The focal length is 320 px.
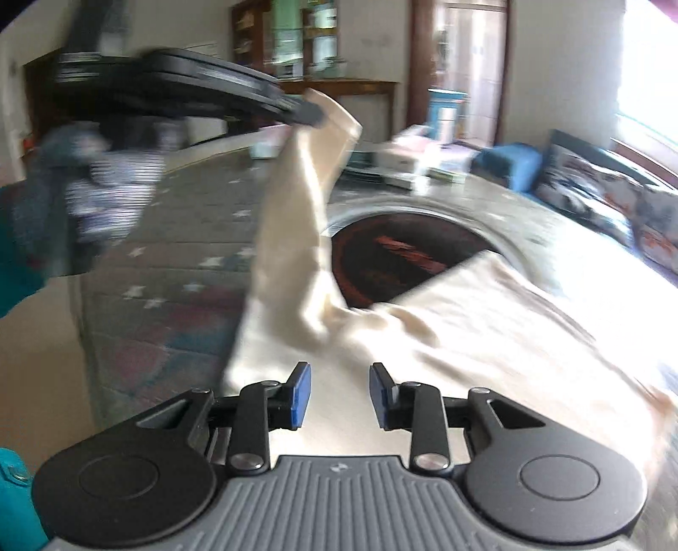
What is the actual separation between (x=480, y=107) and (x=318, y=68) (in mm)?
2218

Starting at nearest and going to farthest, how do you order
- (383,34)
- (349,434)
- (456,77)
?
(349,434) < (383,34) < (456,77)

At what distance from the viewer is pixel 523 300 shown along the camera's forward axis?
28.5 centimetres

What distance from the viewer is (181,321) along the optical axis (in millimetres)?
260

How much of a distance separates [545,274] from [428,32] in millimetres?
2376

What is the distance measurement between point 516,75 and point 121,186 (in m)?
2.202

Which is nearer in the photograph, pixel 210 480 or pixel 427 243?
pixel 210 480

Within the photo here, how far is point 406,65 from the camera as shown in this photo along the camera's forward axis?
1.867m

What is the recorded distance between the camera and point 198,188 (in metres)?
0.501

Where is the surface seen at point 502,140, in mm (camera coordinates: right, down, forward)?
(1077, -1027, 1709)

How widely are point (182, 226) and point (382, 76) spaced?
240.4 cm

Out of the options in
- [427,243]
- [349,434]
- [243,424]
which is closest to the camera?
[243,424]

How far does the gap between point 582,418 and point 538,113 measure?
6.702 ft

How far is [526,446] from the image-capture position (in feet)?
0.187

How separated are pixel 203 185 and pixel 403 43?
221.8 centimetres

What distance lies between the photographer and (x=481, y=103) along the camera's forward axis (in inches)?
121.78

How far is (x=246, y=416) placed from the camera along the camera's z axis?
0.073m

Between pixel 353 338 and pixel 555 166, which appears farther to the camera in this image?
pixel 555 166

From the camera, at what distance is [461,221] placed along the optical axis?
41.5cm

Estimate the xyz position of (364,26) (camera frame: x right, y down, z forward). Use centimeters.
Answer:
(19.7, -219.1, 186.7)

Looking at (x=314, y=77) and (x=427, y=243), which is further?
(x=314, y=77)

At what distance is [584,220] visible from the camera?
3.835 ft

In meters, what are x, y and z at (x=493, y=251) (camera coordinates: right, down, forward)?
(0.191, -0.055, 0.358)
